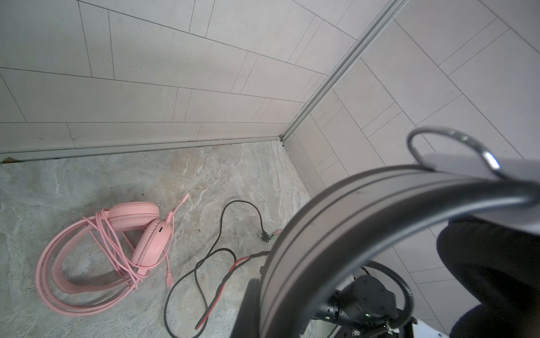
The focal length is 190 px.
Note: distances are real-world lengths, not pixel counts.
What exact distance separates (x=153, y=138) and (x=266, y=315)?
0.664 meters

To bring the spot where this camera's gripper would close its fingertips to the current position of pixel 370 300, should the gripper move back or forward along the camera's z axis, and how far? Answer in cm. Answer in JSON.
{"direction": "forward", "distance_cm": 20.7}

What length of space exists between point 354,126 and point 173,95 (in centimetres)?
63.9

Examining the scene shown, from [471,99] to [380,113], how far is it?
214 mm

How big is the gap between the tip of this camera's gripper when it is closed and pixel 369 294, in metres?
0.303

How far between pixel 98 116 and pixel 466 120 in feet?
3.156

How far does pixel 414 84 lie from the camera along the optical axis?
1.895 ft

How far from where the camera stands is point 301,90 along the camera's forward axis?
2.455 feet

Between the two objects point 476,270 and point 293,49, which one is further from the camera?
point 293,49

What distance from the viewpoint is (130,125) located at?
0.528m

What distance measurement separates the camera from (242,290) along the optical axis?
529 millimetres

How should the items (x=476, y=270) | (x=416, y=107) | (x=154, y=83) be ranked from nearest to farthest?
(x=476, y=270)
(x=154, y=83)
(x=416, y=107)

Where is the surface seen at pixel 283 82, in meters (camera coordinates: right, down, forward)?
(0.080, -0.320, 0.664)

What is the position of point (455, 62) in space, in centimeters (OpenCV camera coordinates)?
(52.6, -29.6, 50.9)

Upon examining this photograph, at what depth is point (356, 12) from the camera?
1.803 ft

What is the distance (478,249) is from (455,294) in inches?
30.83

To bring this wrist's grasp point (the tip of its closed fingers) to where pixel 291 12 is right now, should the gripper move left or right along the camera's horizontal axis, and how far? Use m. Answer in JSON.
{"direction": "right", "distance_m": 0.075}

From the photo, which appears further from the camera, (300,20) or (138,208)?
(300,20)

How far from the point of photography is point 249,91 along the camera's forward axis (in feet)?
2.063

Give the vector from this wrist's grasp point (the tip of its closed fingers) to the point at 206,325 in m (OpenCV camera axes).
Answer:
(-0.129, 0.275, 0.358)

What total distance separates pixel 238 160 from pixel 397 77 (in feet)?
1.953

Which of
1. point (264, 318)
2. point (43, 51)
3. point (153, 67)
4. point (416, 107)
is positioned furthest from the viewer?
point (416, 107)

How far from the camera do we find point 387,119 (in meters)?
0.647

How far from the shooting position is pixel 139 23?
0.352 metres

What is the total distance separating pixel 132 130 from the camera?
1.787ft

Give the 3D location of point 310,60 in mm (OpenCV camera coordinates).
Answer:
(165, -372, 632)

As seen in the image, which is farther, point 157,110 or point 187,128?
point 187,128
